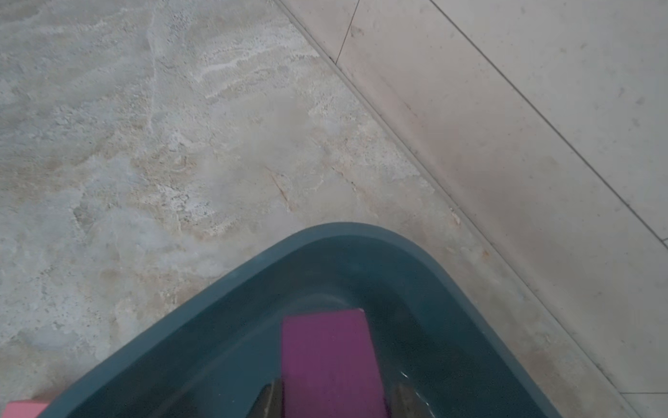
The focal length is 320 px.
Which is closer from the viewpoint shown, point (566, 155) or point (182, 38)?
point (566, 155)

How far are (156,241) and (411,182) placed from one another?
168 mm

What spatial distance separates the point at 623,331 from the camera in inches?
8.29

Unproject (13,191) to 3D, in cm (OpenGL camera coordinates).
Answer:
(-16.3, 0.9, -16.7)

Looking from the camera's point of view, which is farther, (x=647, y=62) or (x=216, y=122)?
(x=216, y=122)

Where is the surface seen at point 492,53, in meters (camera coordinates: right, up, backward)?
(0.096, 0.088, -0.194)

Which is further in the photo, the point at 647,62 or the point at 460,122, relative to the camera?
the point at 460,122

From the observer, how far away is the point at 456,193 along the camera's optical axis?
0.254 meters

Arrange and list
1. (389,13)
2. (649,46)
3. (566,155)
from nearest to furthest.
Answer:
1. (649,46)
2. (566,155)
3. (389,13)

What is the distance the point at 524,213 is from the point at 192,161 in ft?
0.732

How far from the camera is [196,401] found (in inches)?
5.75

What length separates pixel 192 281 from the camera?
0.565ft

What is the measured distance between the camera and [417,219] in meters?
0.225

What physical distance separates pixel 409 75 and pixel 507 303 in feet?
0.545

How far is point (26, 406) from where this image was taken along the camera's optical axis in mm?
124

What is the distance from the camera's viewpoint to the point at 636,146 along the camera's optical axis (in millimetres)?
163

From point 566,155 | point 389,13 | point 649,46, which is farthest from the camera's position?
point 389,13

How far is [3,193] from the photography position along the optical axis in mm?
166

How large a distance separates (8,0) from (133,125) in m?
0.115

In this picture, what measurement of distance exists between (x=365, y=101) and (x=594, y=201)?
169mm

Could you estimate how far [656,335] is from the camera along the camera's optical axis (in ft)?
0.646

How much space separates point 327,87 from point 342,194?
88mm

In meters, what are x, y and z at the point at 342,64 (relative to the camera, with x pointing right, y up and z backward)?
(0.007, 0.116, -0.279)
